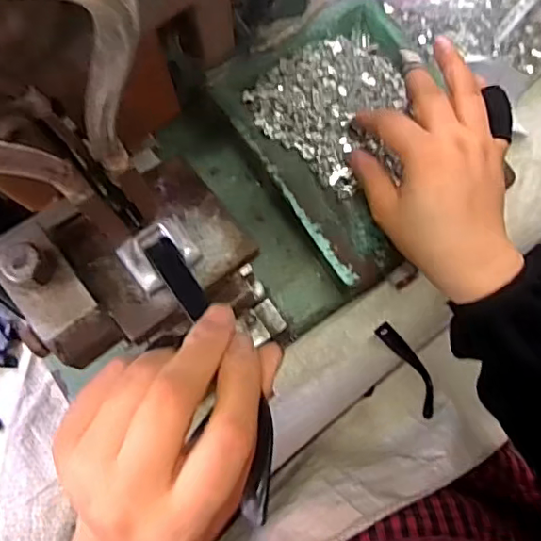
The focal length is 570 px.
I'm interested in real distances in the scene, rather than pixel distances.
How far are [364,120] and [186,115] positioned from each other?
0.154 metres

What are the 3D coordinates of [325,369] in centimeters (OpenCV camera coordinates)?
(4.5, 8.1, 46.8)

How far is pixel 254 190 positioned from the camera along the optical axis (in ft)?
1.509

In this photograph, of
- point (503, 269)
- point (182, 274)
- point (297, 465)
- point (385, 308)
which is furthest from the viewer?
point (297, 465)

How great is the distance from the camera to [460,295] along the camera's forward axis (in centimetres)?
36.7

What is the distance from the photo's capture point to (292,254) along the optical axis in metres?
0.447

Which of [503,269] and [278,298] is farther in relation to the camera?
[278,298]

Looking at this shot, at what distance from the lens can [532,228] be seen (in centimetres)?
51.6

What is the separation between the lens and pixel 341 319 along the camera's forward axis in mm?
476

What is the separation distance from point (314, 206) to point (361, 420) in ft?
0.811

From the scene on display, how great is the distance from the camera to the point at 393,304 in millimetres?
473

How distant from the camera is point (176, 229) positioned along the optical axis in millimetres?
287

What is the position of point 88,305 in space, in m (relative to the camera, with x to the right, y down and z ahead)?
(-0.088, 0.017, 0.275)

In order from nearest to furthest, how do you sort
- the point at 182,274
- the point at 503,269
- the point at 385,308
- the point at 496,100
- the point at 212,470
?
the point at 212,470 < the point at 182,274 < the point at 503,269 < the point at 496,100 < the point at 385,308

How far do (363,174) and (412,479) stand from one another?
0.256 meters

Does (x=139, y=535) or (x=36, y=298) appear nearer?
(x=139, y=535)

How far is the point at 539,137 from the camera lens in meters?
0.535

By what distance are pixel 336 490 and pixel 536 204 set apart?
0.310m

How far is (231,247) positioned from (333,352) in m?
0.208

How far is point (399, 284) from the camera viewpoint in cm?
46.5

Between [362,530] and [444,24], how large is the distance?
0.424 metres

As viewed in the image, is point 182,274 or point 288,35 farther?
point 288,35

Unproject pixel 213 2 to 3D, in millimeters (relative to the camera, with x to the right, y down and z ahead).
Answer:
(-17, -80, 170)
